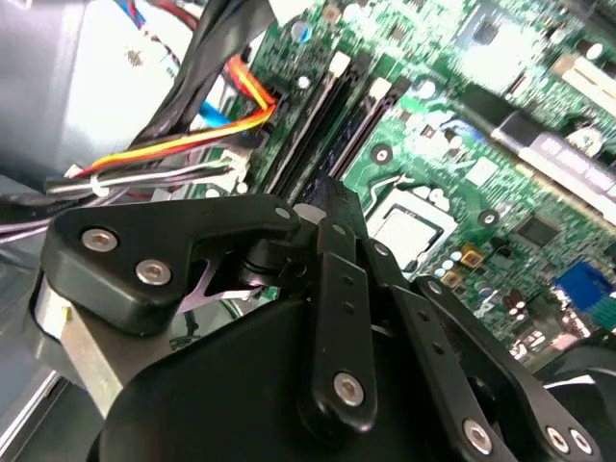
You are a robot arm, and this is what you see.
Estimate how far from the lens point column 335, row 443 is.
2.4 inches.

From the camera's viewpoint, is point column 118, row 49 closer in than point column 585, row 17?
No.

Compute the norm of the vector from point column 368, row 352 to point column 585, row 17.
7.0 inches.

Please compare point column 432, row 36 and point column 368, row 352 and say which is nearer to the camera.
Point column 368, row 352.

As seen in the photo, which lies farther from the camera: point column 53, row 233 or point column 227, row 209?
Point column 227, row 209.

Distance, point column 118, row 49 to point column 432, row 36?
6.3 inches.

